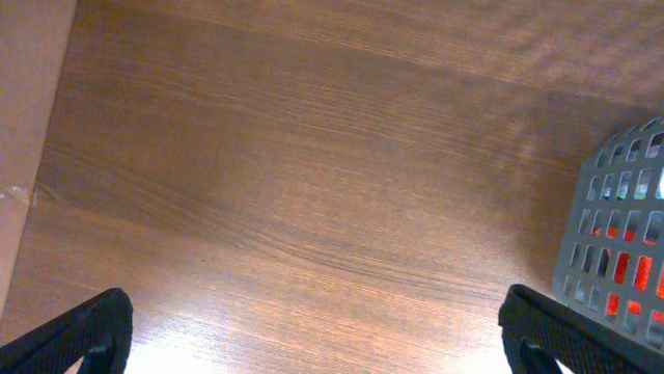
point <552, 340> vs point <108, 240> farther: Point <108, 240>
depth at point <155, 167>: 0.436m
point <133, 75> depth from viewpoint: 0.444m
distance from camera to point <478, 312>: 0.399m
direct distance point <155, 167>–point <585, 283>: 0.505m
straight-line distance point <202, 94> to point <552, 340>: 0.449m
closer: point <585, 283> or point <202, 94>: Point <585, 283>
